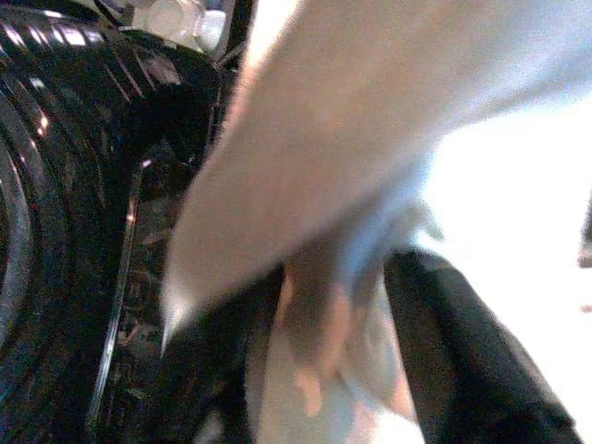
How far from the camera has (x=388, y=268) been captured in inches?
3.47

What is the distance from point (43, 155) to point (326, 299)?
0.304 metres

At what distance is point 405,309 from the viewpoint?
0.270 feet

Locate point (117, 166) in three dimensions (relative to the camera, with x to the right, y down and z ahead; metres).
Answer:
(-0.158, -0.050, 0.327)

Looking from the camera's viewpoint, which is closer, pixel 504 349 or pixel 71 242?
pixel 504 349

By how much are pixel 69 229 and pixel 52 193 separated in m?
0.032

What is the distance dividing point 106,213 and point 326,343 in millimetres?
280

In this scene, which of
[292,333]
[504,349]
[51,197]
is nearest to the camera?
[504,349]

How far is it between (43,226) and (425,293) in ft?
1.021

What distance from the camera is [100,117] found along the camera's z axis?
32.3 centimetres

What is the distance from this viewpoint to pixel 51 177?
30.0 cm

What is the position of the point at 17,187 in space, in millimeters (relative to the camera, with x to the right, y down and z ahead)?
(-217, -28, 290)

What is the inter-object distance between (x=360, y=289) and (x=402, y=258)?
16 millimetres

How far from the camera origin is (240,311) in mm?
67

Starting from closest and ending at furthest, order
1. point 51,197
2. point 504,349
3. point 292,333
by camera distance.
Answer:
point 504,349 < point 292,333 < point 51,197

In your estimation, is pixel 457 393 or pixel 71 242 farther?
pixel 71 242

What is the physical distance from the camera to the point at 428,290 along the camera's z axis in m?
0.076

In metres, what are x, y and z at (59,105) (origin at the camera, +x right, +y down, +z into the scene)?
(-0.199, -0.098, 0.312)

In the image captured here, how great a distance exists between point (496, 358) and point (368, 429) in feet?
0.186

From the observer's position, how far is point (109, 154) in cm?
32.4

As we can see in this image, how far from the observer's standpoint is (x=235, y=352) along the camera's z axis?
6.1 cm

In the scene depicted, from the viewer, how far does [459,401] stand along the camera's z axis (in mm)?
61

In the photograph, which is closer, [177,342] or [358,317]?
[177,342]
